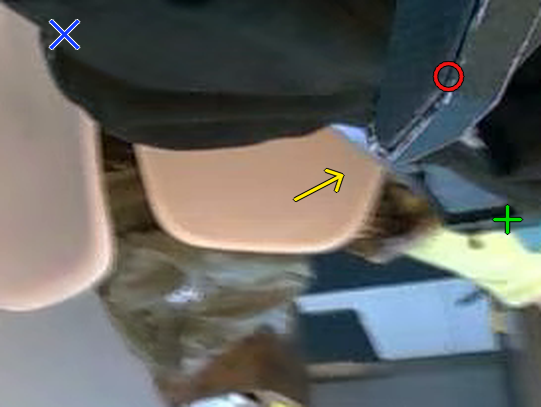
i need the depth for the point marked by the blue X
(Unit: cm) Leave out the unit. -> 29.0
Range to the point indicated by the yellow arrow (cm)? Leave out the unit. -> 86.2
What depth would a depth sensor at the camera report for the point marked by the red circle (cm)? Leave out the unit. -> 8.8
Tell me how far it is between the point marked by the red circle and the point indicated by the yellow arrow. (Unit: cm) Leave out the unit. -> 77.6
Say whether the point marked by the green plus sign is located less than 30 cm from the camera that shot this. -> No
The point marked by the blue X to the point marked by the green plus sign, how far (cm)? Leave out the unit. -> 62.0
